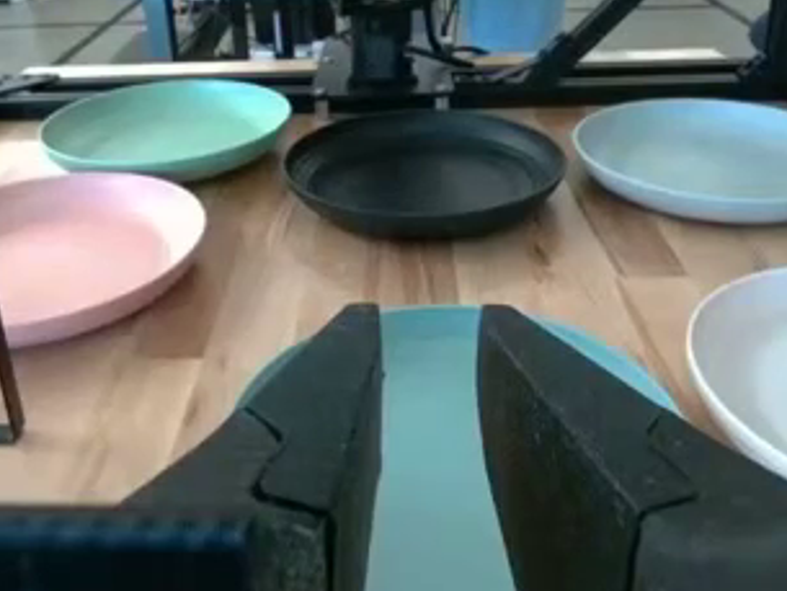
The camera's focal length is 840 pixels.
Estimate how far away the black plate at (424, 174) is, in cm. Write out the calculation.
Physical span ~ 19.0 cm
Opposite edges: (287, 174), (561, 174)
Span in the image = 561 - 287 = 274 px
Distance = focal length * physical span / span in the image = 840 * 19.0 / 274 = 58.2 cm
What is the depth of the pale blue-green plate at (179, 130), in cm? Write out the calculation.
Physical span ~ 18.9 cm
Opposite edges: (42, 130), (279, 130)
Span in the image = 279 - 42 = 237 px
Distance = focal length * physical span / span in the image = 840 * 18.9 / 237 = 67.0 cm
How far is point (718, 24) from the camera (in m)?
4.399
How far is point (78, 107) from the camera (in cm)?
70.5
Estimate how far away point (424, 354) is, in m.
0.412
